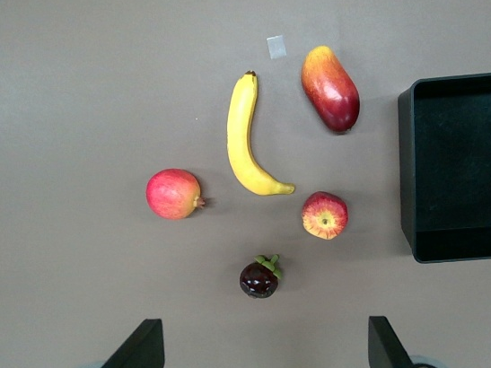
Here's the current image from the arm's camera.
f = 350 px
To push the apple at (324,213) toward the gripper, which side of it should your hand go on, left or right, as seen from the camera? right
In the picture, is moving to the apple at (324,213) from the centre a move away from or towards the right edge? towards
